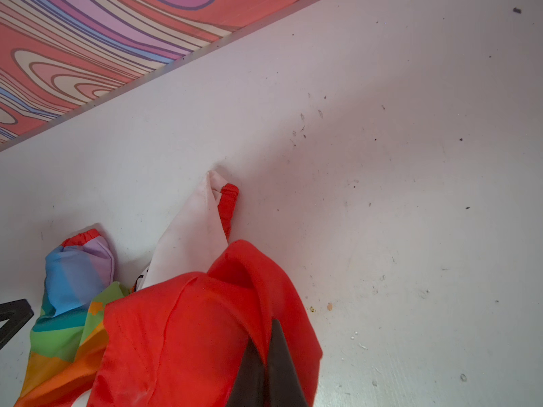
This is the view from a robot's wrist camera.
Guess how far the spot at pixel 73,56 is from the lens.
38.3 centimeters
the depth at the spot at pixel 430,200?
24.8 centimeters
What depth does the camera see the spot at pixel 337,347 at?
24.6 centimeters
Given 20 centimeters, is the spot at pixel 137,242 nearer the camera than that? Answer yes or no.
no
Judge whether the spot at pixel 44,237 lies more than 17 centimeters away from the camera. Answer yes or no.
yes
